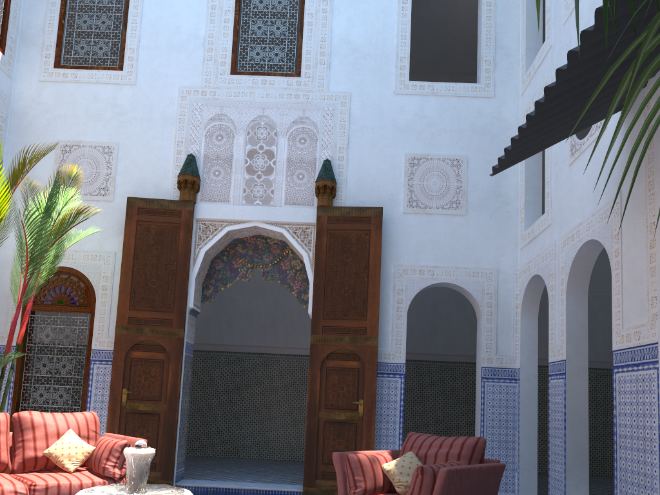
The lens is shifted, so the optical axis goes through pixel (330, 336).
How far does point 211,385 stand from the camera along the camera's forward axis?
713 cm

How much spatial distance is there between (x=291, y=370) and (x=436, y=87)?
3.66 m

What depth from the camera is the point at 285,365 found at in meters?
7.14

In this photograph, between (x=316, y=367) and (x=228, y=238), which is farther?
(x=228, y=238)

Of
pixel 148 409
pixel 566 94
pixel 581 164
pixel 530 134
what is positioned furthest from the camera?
pixel 148 409

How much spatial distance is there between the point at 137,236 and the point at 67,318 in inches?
118

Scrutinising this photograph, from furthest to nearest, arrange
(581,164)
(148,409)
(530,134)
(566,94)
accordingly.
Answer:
(148,409) → (581,164) → (530,134) → (566,94)

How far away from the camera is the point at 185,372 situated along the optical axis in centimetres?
490

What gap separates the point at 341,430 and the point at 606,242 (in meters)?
2.46

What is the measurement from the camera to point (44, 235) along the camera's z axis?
384cm

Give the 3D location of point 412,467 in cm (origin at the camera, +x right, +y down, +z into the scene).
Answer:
(47, 75, 322)

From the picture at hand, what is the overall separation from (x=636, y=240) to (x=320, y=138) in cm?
300

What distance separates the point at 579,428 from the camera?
3.74 metres

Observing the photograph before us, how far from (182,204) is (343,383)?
2102 millimetres

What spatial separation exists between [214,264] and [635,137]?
353 cm

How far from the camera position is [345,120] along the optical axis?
5.09m

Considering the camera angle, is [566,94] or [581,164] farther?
[581,164]

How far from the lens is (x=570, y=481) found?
146 inches

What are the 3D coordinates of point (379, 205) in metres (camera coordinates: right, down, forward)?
(0.44, -1.16, 5.00)

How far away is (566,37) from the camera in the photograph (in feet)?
13.3

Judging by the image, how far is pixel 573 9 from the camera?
3.94m

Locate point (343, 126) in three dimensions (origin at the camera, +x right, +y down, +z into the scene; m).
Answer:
(0.12, -1.90, 5.09)
